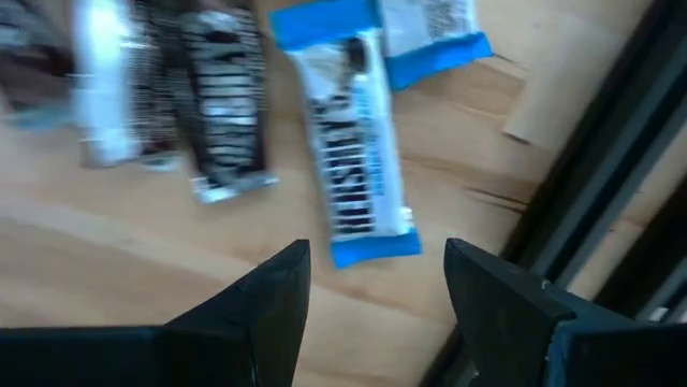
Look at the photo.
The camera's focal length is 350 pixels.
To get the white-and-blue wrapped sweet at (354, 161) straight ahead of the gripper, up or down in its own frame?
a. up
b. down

a. up

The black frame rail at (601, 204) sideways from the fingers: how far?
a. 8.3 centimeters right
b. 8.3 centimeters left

a. 8.3 centimeters right

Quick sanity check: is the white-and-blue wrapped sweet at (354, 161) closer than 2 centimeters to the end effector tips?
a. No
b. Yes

a. No

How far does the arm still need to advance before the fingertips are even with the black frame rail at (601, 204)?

2.4 centimeters.

